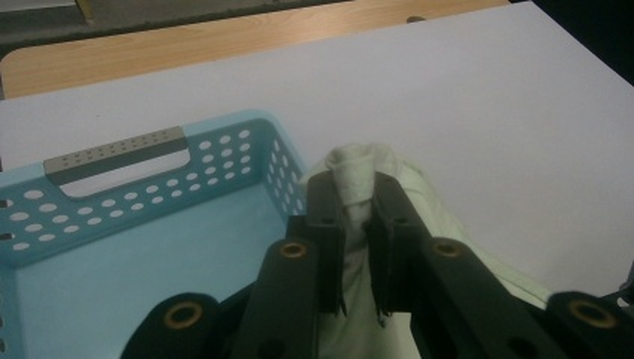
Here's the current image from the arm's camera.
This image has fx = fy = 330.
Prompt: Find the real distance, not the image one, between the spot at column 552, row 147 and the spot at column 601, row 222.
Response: 102 millimeters.

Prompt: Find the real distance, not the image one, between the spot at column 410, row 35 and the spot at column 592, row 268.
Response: 363 millimeters.

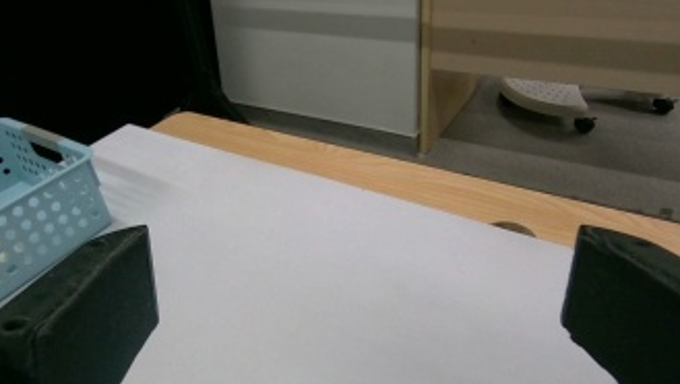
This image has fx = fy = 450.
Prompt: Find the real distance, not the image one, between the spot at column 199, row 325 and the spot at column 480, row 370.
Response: 210 millimeters.

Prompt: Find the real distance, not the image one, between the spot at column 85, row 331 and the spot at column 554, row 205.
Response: 469 millimeters.

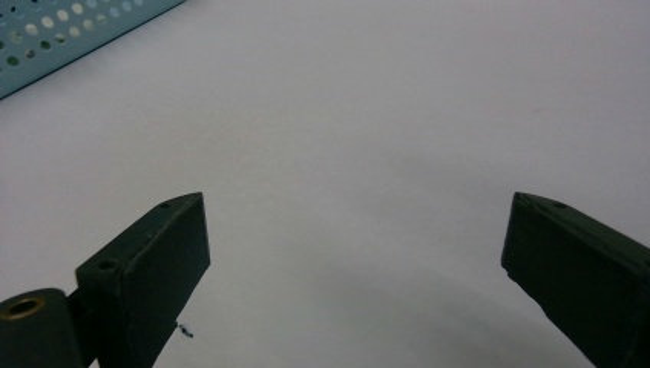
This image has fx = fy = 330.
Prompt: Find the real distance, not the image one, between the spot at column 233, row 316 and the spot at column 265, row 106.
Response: 139 millimeters.

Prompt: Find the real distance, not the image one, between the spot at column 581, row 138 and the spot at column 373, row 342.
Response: 137 millimeters.

